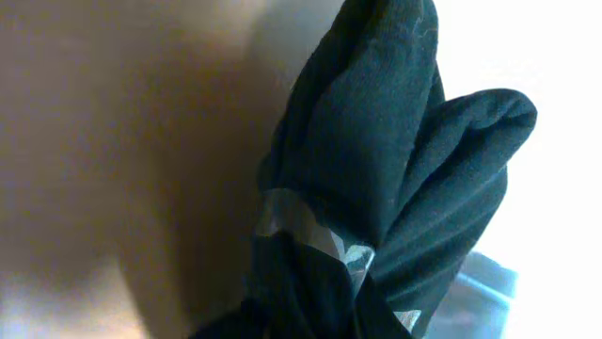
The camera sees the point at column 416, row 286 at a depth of 0.10 metres.
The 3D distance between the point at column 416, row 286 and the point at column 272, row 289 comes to 0.06 metres.
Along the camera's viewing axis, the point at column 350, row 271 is 0.07 metres out.
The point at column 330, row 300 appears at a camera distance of 0.07 metres.
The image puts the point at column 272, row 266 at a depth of 0.07 metres.
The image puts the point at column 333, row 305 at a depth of 0.07 metres.
